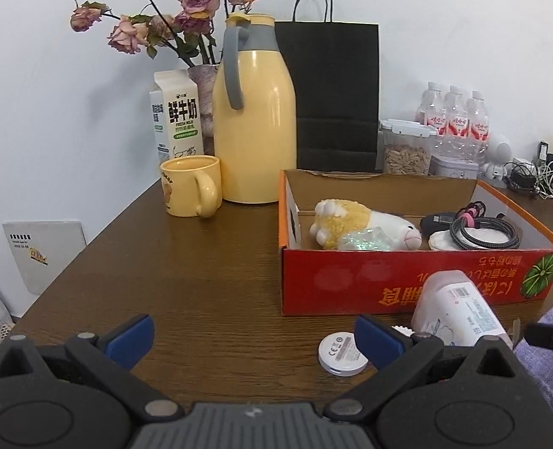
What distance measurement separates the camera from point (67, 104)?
0.702 metres

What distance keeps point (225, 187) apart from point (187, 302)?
268 mm

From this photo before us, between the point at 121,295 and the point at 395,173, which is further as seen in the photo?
the point at 395,173

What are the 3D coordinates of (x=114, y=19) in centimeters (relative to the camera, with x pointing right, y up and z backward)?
(-40.3, 53.8, -60.6)

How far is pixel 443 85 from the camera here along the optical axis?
64.2 centimetres

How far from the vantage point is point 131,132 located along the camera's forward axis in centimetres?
73.8

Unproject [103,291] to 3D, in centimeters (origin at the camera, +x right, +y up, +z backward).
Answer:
(-19.3, -7.3, -30.9)

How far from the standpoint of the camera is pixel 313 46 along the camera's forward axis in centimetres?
54.6

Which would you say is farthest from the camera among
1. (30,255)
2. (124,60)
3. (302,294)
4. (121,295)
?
(30,255)

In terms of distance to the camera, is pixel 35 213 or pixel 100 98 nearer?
pixel 100 98

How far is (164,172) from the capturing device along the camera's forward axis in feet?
1.510

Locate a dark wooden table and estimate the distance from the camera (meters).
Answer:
(190, 278), 0.335 meters

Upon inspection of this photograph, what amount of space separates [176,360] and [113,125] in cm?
72.0

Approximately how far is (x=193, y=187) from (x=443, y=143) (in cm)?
57.1

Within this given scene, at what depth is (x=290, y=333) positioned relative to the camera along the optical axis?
26.0 centimetres

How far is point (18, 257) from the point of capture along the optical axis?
0.937 m

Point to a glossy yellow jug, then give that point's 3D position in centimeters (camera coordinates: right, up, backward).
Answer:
(255, 126), at (-3.1, 15.1, -46.8)

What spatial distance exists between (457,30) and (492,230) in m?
0.582

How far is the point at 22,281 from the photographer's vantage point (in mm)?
998
